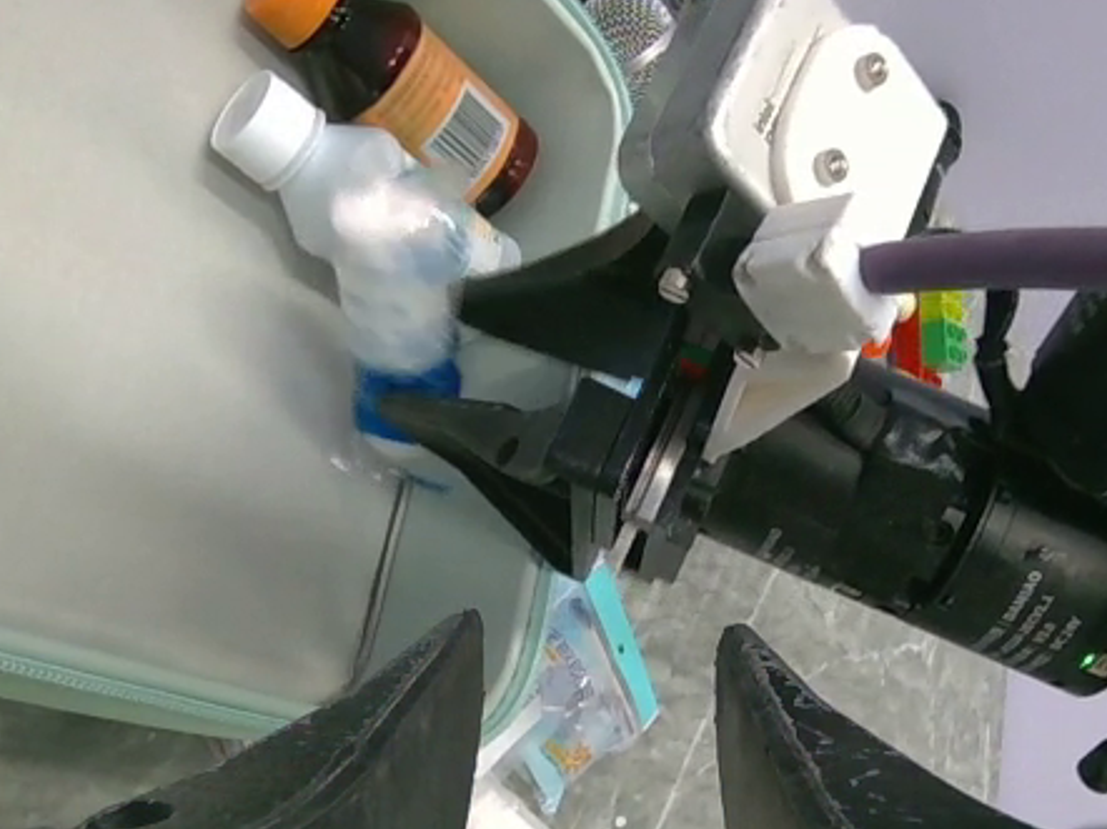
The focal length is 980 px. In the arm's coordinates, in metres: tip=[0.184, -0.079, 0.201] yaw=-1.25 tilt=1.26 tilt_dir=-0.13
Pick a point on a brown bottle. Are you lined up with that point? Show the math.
Brown bottle: at (404, 81)
Spot straight below the gripper: (45, 644)
Error right in the picture ≈ 0.070 m
Error up in the picture ≈ 0.182 m
Picture right, in the arm's axes = (cos(yaw), sin(yaw)) = (cos(-1.25), sin(-1.25)) = (0.315, -0.949)
Picture up, in the arm's axes = (-sin(yaw), cos(yaw)) = (0.949, 0.315)
Move = error right · picture right + error up · picture up = 0.070 · (0.315, -0.949) + 0.182 · (0.949, 0.315) = (0.195, -0.009) m
Target = tip + move = (0.184, -0.079) + (0.195, -0.009) = (0.379, -0.088) m
Length of the move = √(0.195² + (-0.009)²) = 0.195 m
Lined up (within 0.02 m)? 0.195 ≥ 0.02, so no
